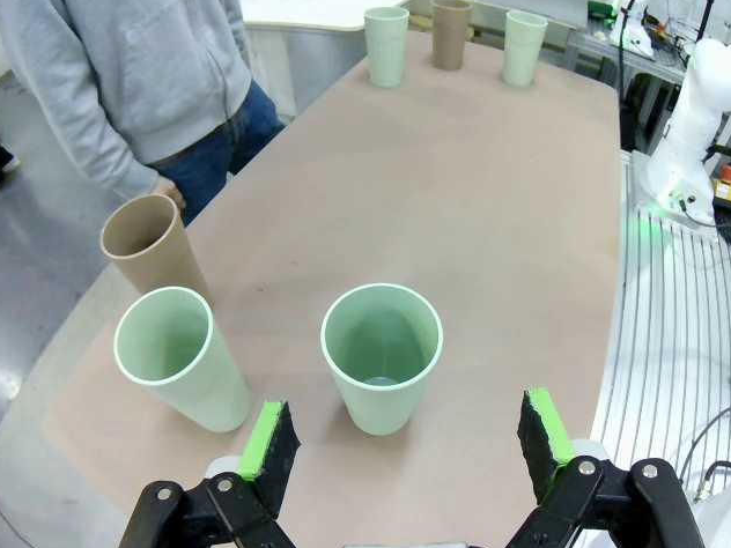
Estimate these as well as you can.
**Question:** Can you tell if pixel [590, 142] is closer to the camera than pixel [448, 404]? Return a boolean.
**Answer:** False

**Question:** How far off is pixel [149, 402] from whoever took this picture? No need to be exact.
**Answer:** 42 centimetres.

**Question:** From where the camera sits, does pixel [421, 251] lie nearer than pixel [163, 450]? Return a boolean.
**Answer:** False

**Question:** Measure how far pixel [448, 404] and pixel [189, 230] are from each other. No need to be exact.
**Answer:** 43 centimetres.

**Question:** Tell which is farther away: pixel [667, 63] or pixel [189, 230].
**Answer:** Pixel [667, 63].

**Question:** how far pixel [590, 142] from pixel [421, 251]
No need to be exact.
**Answer:** 45 centimetres.

